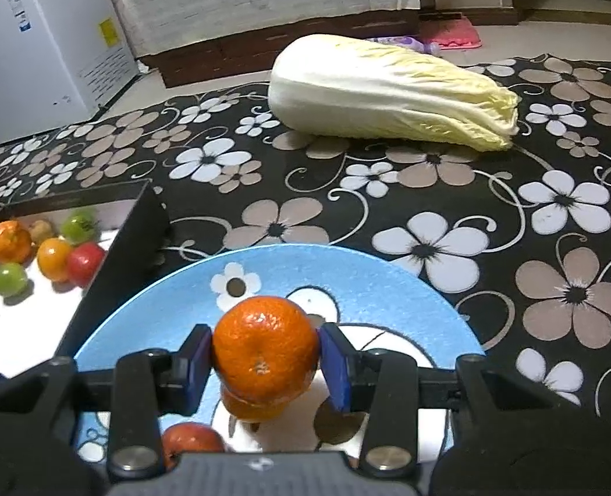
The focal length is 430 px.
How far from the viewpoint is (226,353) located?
128 mm

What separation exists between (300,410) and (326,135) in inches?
9.96

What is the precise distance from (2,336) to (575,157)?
463 mm

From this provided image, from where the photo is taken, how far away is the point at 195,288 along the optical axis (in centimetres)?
23.4

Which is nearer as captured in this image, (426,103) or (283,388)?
(283,388)

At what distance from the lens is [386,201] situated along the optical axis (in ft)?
0.971

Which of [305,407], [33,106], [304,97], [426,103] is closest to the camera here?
[305,407]

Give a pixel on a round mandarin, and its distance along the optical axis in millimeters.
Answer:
(265, 348), 127 millimeters

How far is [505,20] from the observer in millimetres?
1710

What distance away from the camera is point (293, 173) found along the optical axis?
0.341 metres

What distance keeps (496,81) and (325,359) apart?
0.387 m

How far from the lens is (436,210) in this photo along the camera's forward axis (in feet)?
0.917

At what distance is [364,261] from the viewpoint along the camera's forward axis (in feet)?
0.695

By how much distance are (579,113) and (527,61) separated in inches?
5.00

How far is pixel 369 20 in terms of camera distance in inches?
58.98

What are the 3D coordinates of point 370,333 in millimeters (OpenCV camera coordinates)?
(32, 42, 209)

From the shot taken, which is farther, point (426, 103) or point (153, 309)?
point (426, 103)

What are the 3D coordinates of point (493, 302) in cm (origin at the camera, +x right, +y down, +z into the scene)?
(10.3, 3.0, 21.9)
